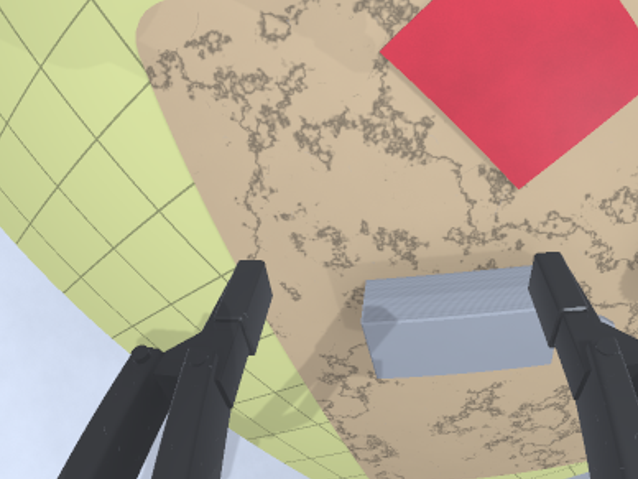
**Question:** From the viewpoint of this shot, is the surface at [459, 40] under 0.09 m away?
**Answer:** no

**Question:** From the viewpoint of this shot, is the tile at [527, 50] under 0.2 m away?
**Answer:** yes

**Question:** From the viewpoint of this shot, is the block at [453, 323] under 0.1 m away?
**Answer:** no

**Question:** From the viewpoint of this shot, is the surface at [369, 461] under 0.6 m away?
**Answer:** yes

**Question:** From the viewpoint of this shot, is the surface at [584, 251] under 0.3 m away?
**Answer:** yes

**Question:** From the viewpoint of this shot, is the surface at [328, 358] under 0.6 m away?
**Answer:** yes

